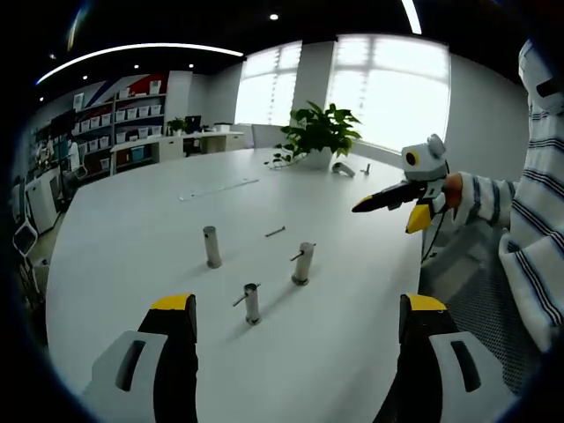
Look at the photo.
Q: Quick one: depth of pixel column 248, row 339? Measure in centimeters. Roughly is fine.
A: 17 centimeters
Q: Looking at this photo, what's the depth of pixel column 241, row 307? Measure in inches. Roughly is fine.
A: 8 inches
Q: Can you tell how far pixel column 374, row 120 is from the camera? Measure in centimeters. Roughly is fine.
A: 214 centimeters
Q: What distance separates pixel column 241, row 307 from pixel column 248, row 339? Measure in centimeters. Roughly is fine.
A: 5 centimeters
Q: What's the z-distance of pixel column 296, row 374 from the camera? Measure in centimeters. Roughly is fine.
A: 14 centimeters
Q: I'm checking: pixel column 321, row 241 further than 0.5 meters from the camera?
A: no
